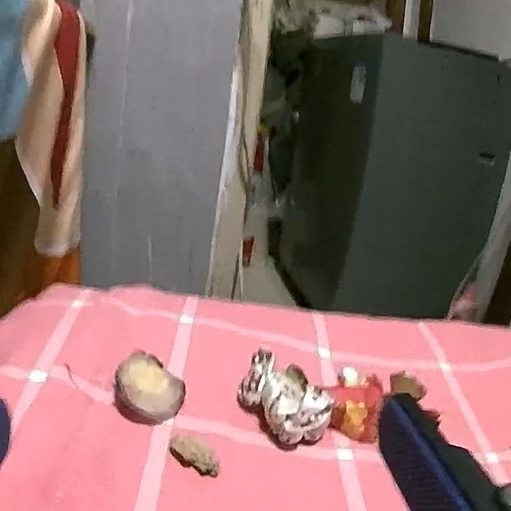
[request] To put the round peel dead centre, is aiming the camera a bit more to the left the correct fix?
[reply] Yes.
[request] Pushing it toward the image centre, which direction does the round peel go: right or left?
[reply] Right.
